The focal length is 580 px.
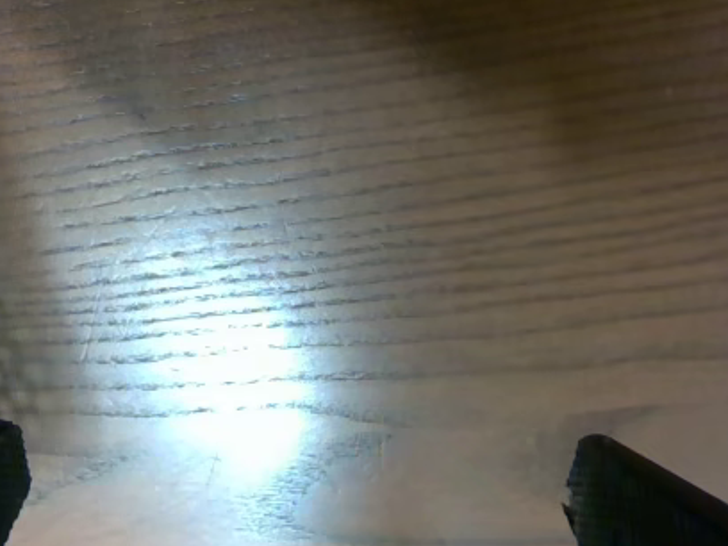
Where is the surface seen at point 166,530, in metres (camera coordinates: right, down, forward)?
(-0.068, 0.088, 0.192)

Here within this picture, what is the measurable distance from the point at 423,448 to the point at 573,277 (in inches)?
2.73

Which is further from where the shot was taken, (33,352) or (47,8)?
(33,352)

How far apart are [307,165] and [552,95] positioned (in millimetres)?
62

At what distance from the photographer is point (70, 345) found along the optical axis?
0.161 meters

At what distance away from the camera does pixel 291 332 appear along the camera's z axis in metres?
0.166

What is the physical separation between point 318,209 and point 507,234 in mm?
51

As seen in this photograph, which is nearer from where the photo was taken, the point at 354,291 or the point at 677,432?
the point at 354,291

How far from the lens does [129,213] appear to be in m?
0.147

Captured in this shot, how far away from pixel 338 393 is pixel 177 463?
5.8 centimetres

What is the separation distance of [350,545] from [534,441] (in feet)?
0.235

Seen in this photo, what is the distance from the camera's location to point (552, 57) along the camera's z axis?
0.143m

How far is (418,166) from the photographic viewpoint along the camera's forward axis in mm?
150

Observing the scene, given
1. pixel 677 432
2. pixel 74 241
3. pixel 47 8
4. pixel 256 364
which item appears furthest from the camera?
pixel 677 432

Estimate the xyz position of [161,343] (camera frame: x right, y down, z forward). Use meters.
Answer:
(-0.059, 0.021, 0.163)

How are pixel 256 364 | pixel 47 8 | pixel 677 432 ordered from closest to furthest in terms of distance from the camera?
pixel 47 8, pixel 256 364, pixel 677 432

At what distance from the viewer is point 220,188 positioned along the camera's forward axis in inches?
5.78

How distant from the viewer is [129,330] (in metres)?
0.161

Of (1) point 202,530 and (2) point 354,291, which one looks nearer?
(2) point 354,291

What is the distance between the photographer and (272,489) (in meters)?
0.189

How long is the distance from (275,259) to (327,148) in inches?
1.30

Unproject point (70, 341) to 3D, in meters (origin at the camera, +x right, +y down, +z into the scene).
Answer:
(-0.086, 0.020, 0.160)

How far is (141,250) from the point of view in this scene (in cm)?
15.1
